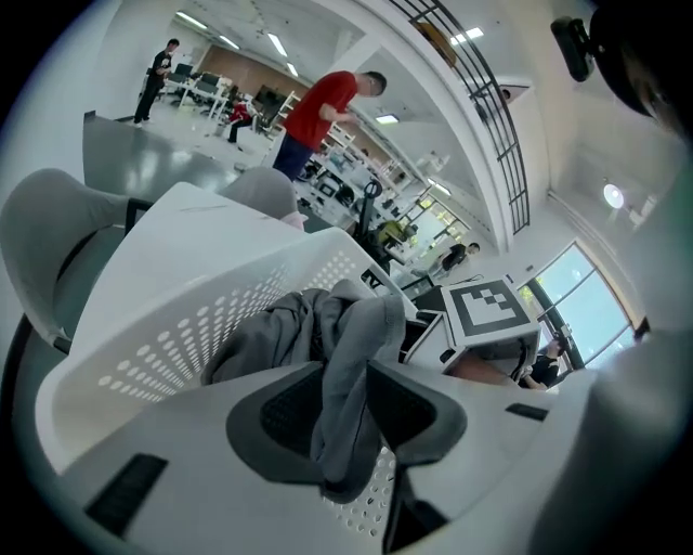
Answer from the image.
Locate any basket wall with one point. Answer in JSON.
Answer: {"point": [218, 305]}
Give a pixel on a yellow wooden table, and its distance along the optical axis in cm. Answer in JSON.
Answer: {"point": null, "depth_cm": null}
